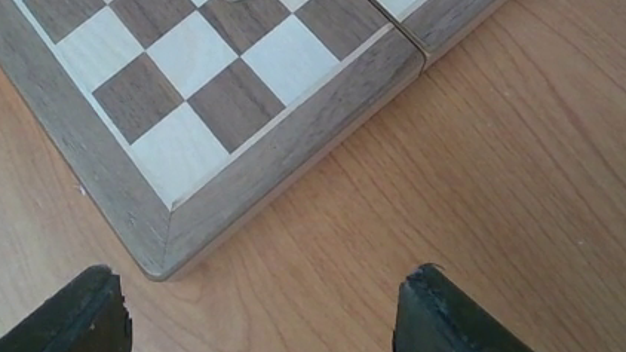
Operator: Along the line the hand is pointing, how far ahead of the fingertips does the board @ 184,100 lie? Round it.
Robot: Around 15 cm to go.
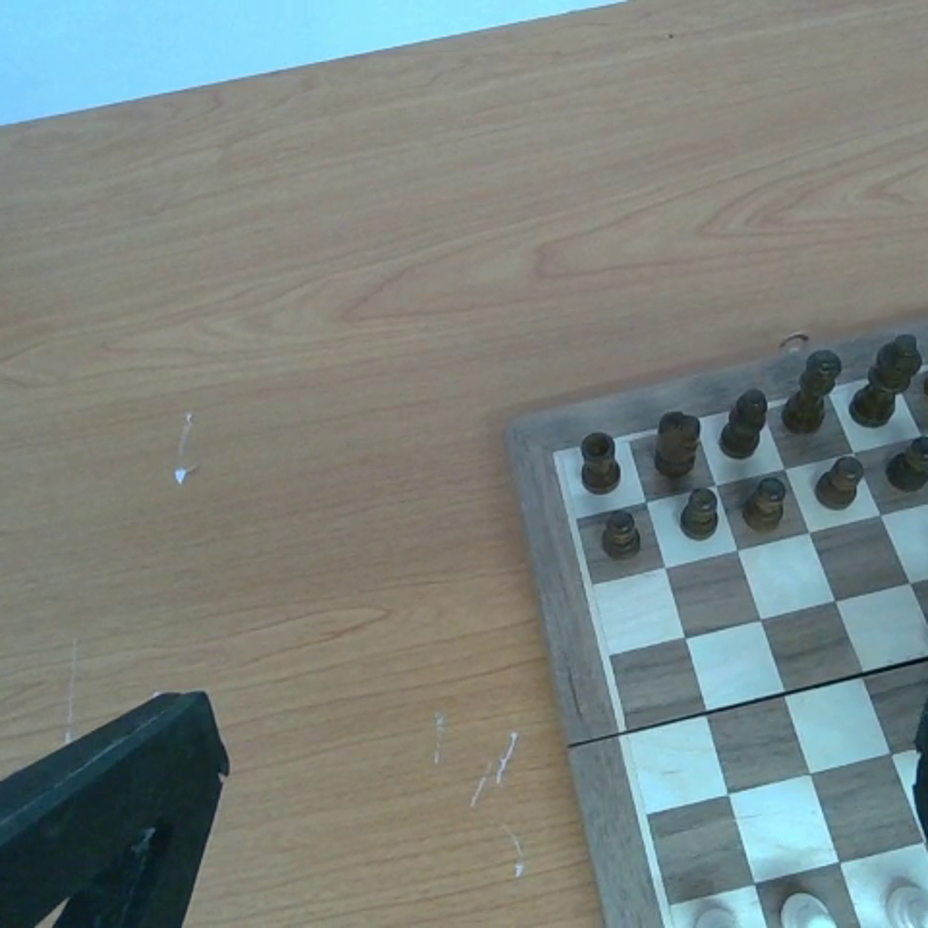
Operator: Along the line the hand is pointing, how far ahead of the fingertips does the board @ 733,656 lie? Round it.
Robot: Around 16 cm to go.
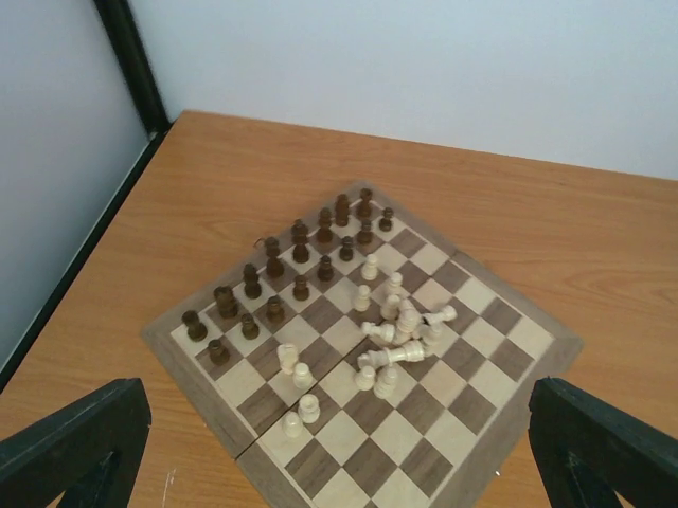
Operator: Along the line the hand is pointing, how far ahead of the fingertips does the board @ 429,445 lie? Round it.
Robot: Around 16 cm to go.
